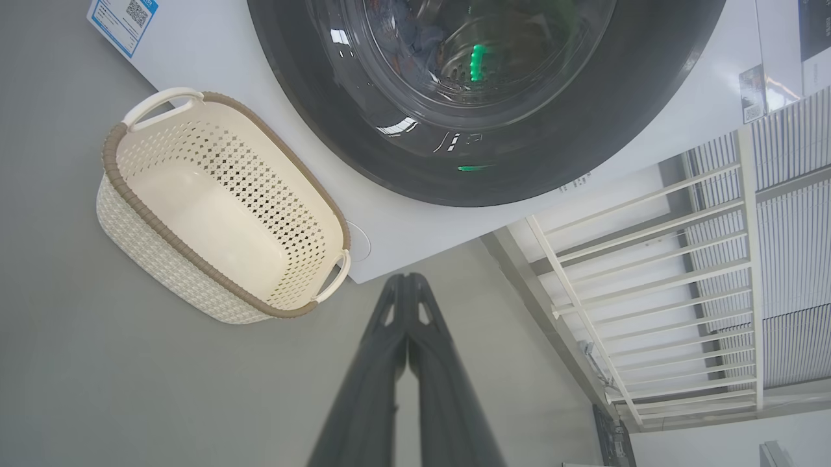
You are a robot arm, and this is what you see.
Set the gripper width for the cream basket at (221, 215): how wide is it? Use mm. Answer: 282 mm
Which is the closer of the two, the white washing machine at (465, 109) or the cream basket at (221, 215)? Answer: The white washing machine
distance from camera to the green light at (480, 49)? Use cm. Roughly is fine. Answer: 40 cm
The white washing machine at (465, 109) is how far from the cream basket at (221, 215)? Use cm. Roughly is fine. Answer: 41 cm
